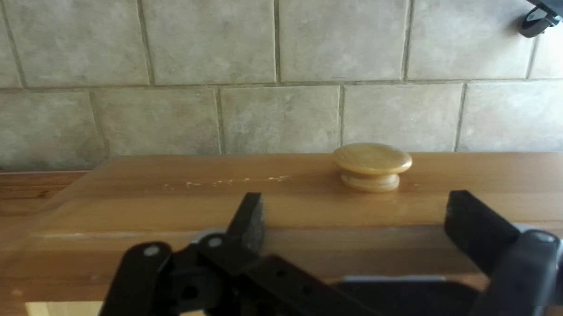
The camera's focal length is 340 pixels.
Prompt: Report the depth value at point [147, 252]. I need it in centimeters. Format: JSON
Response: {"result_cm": 10.6}

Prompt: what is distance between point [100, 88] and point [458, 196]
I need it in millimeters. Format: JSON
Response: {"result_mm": 886}

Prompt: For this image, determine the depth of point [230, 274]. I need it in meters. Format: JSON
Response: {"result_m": 0.101}

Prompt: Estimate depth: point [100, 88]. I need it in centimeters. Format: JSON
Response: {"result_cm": 84.5}

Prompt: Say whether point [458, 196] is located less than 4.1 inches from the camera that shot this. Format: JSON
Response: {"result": false}

